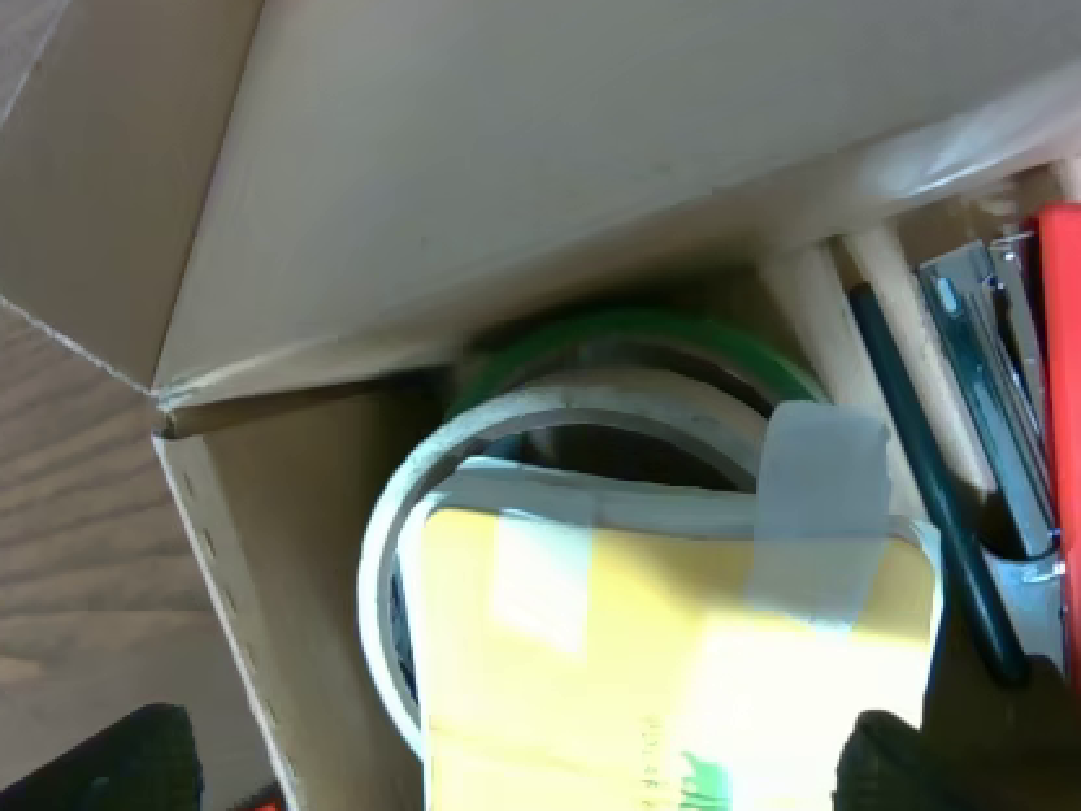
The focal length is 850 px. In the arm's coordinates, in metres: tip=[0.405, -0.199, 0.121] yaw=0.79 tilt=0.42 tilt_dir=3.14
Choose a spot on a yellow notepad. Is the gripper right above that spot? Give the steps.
Yellow notepad: at (640, 705)
Spot straight below the gripper: (562, 664)
Gap right in the picture ≈ 0.011 m
Gap up in the picture ≈ -0.004 m
Picture right, in the arm's axes = (cos(yaw), sin(yaw)) = (cos(0.79), sin(0.79)) = (0.704, 0.710)
Picture up, in the arm's axes = (-sin(yaw), cos(yaw)) = (-0.710, 0.704)
Move = gap right * picture right + gap up * picture up = 0.011 * (0.704, 0.710) + (-0.004) * (-0.710, 0.704) = (0.011, 0.005) m
New position = tip + move = (0.405, -0.199) + (0.011, 0.005) = (0.416, -0.194) m
Distance to move = sqrt(0.011^2 + 0.005^2) = 0.012 m
Lined up (within 0.02 m)? 0.012 < 0.02, so yes
